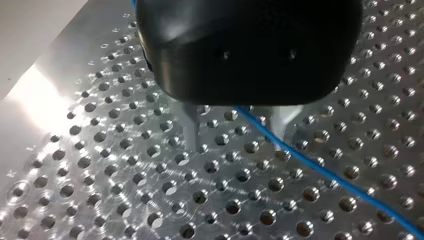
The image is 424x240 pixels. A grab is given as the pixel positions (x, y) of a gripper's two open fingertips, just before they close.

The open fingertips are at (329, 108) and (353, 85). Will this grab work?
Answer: No

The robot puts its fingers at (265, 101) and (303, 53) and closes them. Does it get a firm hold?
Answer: No

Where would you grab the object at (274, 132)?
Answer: [[262, 151], [292, 125]]

